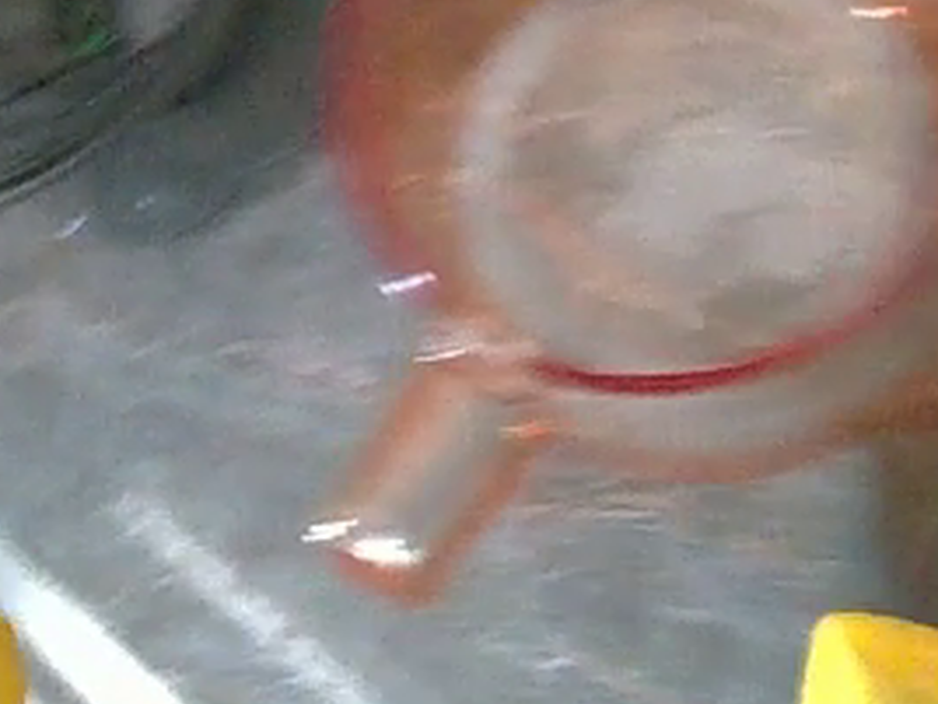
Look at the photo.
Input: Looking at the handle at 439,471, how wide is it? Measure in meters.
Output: 0.025 meters
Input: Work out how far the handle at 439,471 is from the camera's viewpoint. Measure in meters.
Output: 0.244 meters
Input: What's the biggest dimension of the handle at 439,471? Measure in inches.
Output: 1.6 inches
